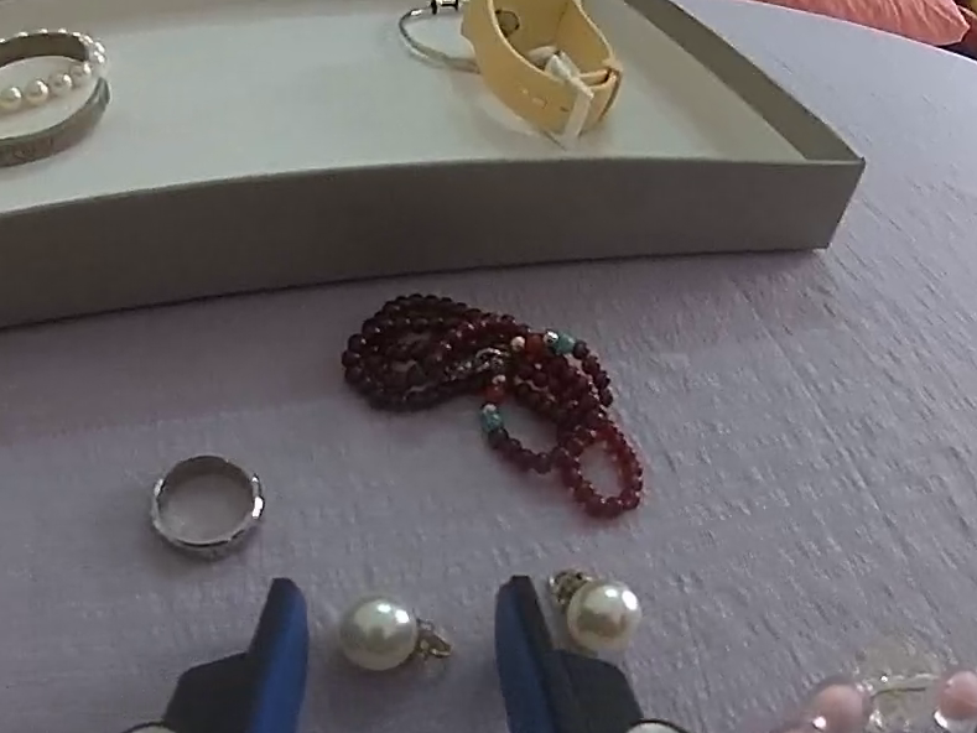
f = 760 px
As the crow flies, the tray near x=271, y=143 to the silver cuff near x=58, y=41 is 0.104 m.
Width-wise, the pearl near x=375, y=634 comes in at 0.014 m.
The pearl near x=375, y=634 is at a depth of 0.121 m.
